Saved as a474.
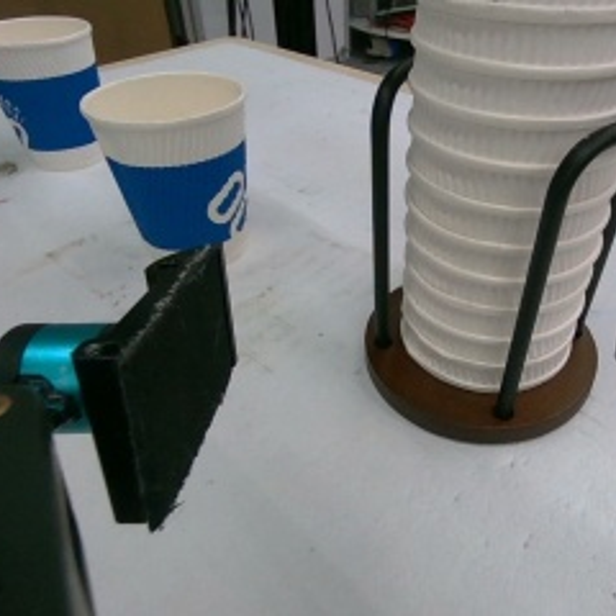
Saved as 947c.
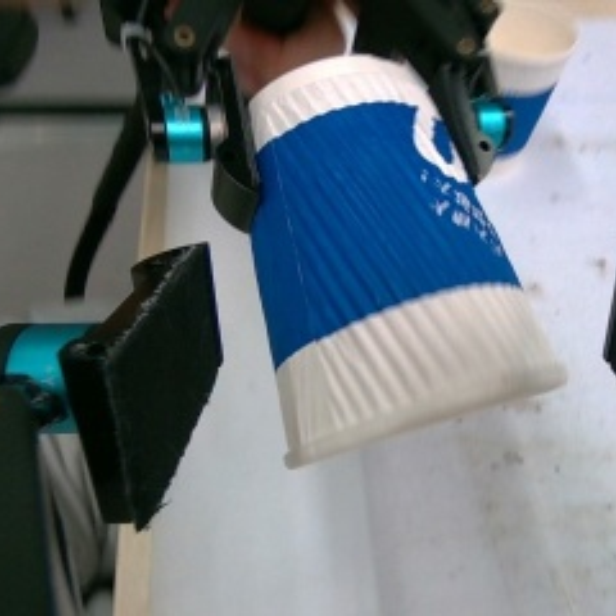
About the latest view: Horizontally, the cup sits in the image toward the right.
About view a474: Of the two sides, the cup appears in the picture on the left.
